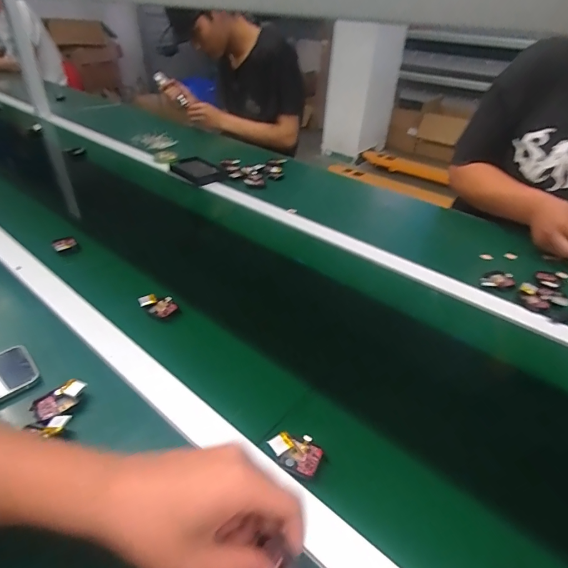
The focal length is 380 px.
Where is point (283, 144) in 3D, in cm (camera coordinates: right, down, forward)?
(-0.3, -48.3, 133.5)

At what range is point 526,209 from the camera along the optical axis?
789 millimetres

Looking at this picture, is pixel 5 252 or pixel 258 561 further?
pixel 5 252

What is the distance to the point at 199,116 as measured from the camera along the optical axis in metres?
1.314

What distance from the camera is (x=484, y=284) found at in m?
0.644

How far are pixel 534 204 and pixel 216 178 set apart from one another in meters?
0.710

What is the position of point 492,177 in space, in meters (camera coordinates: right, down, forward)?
(0.452, -0.232, 0.835)

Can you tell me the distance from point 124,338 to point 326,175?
650 millimetres

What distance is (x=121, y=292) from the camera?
70.6 cm

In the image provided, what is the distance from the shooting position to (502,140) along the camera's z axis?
2.675 ft

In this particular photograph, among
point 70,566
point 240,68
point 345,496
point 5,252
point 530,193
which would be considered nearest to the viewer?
point 70,566

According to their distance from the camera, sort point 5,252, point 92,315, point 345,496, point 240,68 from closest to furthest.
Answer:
point 345,496
point 92,315
point 5,252
point 240,68

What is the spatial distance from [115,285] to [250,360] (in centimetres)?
32.5

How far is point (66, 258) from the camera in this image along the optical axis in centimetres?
71.4

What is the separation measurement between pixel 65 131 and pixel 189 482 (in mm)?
1596

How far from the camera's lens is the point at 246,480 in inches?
9.45

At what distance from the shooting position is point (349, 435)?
407 millimetres

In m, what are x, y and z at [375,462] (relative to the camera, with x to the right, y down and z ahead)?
(0.093, 0.182, 0.393)

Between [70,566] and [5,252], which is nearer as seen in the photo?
[70,566]

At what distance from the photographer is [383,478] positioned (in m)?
0.383

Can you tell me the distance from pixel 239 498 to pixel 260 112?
1.265 meters

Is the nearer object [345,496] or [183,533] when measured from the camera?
[183,533]

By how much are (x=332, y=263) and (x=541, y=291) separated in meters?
0.345
